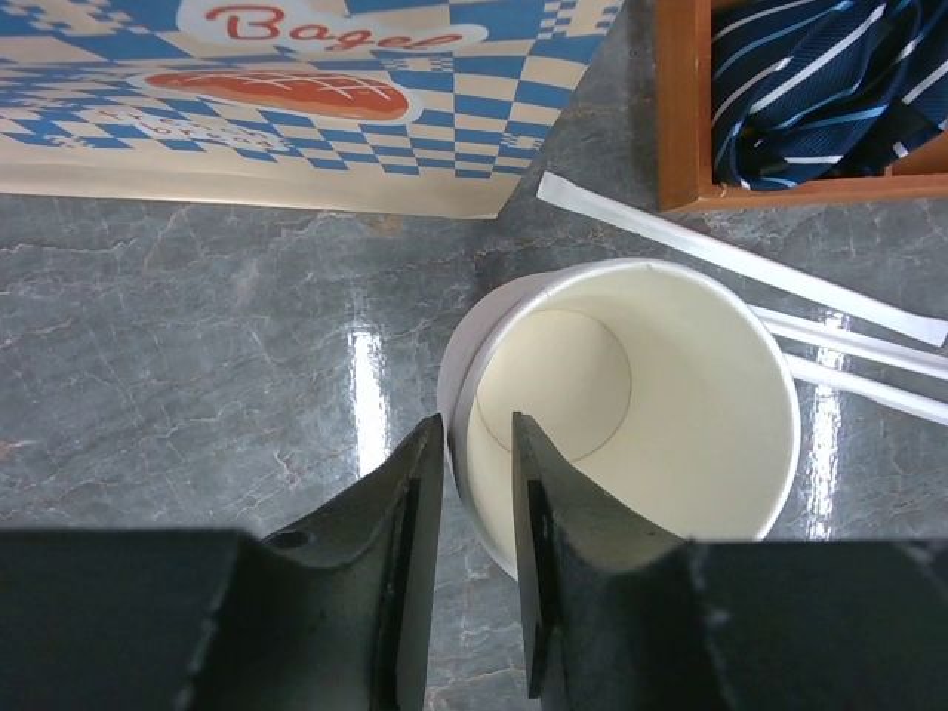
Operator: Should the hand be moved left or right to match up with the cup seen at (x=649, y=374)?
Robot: right
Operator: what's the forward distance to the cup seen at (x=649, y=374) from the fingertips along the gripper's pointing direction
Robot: roughly 4.7 cm
